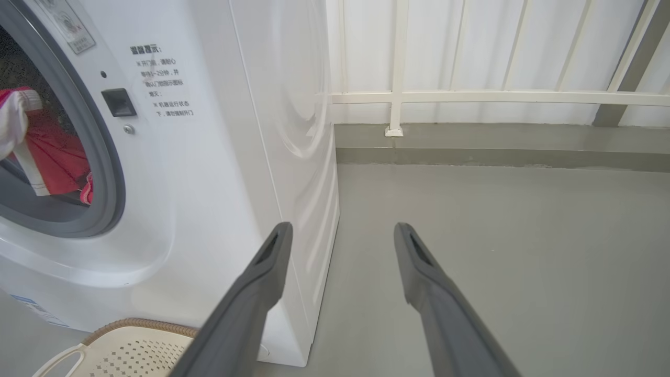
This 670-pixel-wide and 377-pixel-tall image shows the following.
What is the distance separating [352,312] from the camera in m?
0.519

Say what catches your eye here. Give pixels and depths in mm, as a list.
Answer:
- white railing (470, 97): 906 mm

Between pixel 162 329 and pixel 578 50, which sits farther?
pixel 578 50

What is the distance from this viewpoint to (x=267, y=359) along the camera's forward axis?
411mm

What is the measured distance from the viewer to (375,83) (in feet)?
3.224

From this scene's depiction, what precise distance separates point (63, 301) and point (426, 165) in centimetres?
101.9

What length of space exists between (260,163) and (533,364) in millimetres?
552

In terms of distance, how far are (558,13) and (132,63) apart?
117.8cm

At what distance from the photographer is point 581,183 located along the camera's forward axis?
79.6 centimetres

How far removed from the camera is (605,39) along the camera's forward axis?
793 millimetres

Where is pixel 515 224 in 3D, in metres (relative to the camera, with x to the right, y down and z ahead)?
(0.499, 0.103, 0.683)

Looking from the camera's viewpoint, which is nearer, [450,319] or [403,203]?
[450,319]

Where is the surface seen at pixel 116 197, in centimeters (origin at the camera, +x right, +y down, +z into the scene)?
(-23.1, 1.1, 26.5)

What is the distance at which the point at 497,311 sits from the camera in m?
0.495

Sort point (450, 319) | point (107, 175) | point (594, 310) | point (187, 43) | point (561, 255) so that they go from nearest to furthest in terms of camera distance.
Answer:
point (450, 319) < point (187, 43) < point (107, 175) < point (594, 310) < point (561, 255)

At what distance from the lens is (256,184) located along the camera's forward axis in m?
0.228

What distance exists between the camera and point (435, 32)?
878 millimetres

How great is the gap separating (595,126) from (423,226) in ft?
2.910
